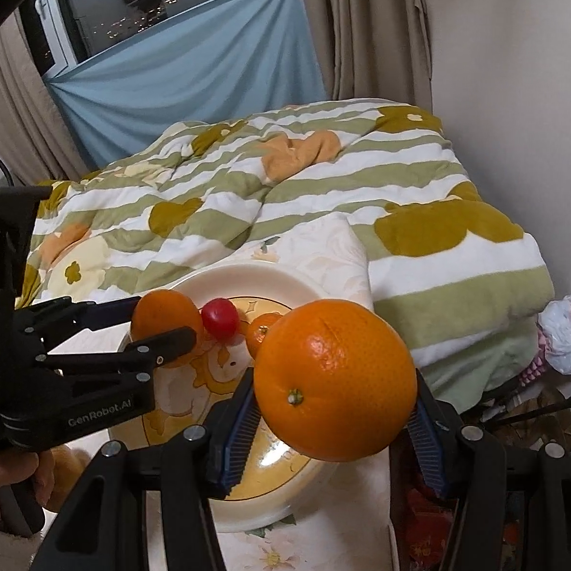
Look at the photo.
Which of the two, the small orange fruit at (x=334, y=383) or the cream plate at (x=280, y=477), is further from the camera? The cream plate
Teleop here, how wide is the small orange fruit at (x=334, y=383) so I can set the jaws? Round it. Approx. 5 cm
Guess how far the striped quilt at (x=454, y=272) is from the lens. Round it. Approx. 36 cm
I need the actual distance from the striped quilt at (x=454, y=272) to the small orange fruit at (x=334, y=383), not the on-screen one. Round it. Approx. 33 cm
